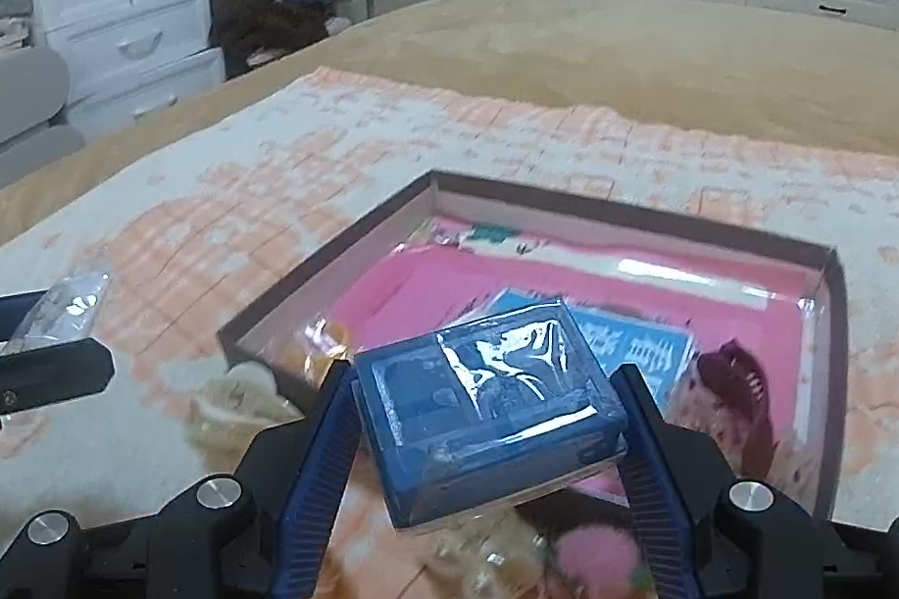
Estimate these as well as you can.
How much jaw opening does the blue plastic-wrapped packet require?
~4.1 cm

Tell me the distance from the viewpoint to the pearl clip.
~19.7 cm

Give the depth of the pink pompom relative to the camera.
~19.0 cm

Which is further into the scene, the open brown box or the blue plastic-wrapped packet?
The open brown box

